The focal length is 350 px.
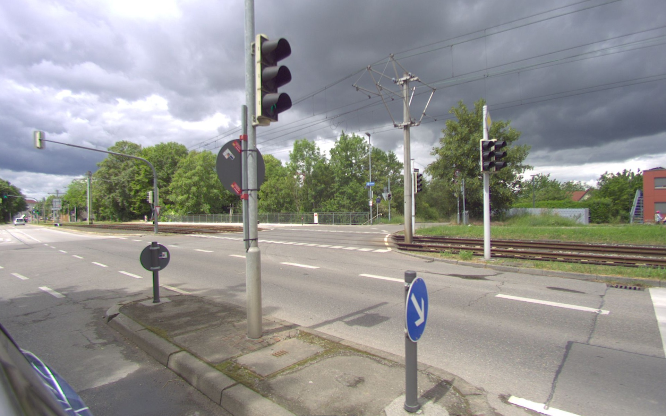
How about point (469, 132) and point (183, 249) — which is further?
point (469, 132)

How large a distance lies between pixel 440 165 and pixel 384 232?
7.67 metres

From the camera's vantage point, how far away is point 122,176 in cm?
7312

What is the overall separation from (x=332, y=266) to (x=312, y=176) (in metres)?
32.5

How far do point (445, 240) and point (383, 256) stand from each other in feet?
22.3

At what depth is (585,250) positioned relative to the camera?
12.2m

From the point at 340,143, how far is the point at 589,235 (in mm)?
32829

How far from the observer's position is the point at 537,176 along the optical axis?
67020 mm

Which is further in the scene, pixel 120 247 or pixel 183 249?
pixel 120 247

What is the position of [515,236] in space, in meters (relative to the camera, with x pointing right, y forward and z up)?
(9.01, 16.64, -1.40)

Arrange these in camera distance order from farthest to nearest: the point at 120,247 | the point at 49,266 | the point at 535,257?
the point at 120,247 > the point at 49,266 > the point at 535,257

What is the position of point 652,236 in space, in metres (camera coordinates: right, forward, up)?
(13.25, 14.12, -1.17)

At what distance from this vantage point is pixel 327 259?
1166 cm

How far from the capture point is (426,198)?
200 feet

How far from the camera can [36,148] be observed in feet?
66.7

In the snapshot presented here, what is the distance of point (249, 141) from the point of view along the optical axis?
3.66 metres

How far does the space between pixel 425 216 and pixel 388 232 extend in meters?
28.2

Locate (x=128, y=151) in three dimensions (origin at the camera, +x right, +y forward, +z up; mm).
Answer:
(-44759, 77620, 12136)

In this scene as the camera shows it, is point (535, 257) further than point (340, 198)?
No

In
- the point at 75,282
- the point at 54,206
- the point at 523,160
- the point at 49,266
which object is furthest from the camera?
the point at 54,206

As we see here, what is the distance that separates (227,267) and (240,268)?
1.60 ft

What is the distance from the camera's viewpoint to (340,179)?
3807 centimetres

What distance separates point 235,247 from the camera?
684 inches
